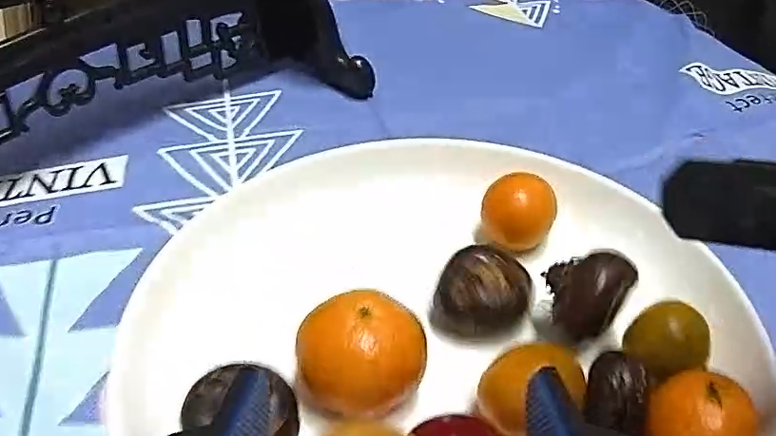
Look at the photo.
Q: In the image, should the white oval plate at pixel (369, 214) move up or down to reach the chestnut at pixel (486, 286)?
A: Down
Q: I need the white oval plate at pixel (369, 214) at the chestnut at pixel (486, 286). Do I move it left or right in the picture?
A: Right
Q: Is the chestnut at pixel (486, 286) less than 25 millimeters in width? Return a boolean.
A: False
